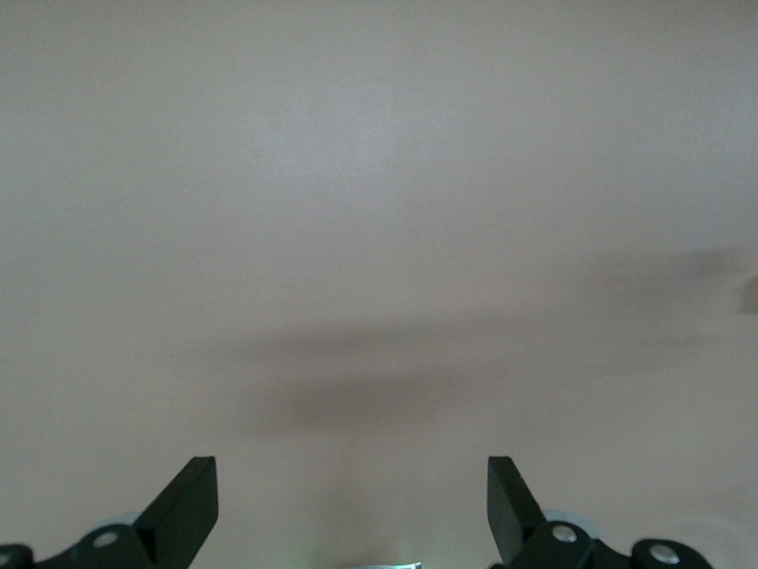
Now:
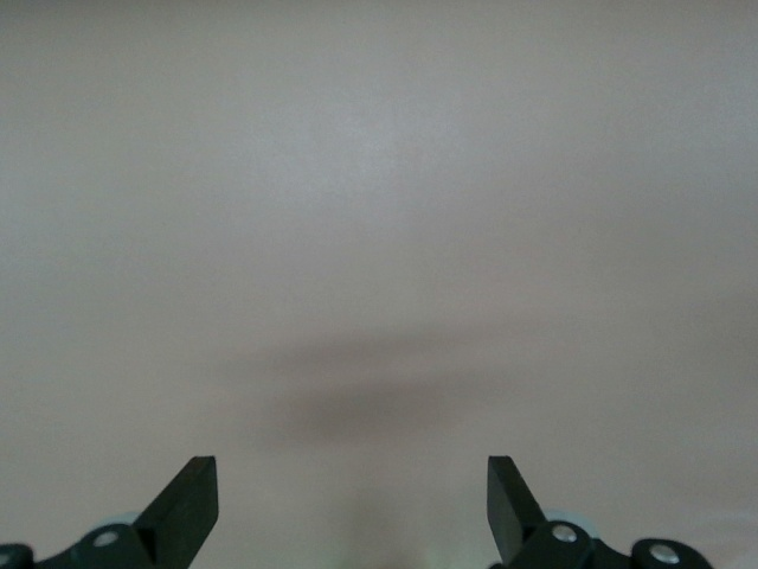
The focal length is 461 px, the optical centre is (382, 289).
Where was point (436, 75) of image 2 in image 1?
[438, 63]
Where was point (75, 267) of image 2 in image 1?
[56, 244]
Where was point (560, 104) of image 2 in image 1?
[561, 100]
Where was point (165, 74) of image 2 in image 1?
[158, 46]
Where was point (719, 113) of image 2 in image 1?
[716, 117]
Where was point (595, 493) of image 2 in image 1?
[577, 490]
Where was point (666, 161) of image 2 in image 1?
[662, 163]
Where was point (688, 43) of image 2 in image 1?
[690, 45]
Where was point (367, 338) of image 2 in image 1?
[358, 328]
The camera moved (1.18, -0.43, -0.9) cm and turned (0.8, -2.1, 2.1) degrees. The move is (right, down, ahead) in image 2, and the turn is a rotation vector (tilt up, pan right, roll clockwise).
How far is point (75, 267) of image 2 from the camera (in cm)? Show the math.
In image 1: (56, 244)
Lens distortion: small
With the camera's turn undone = (56, 244) rotated by (-0.8, 2.1, -2.1) degrees = (80, 263)
Shift in x = 80 − 75 = 5 px, too small to triangulate
Estimated depth ≈ 60.9 cm
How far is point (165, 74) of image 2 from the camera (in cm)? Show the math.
In image 1: (158, 46)
Lens distortion: small
With the camera's turn undone = (158, 46) rotated by (-0.8, 2.1, -2.1) degrees = (172, 66)
Shift in y = 66 − 74 = -8 px, too small to triangulate
Estimated depth ≈ 57.4 cm
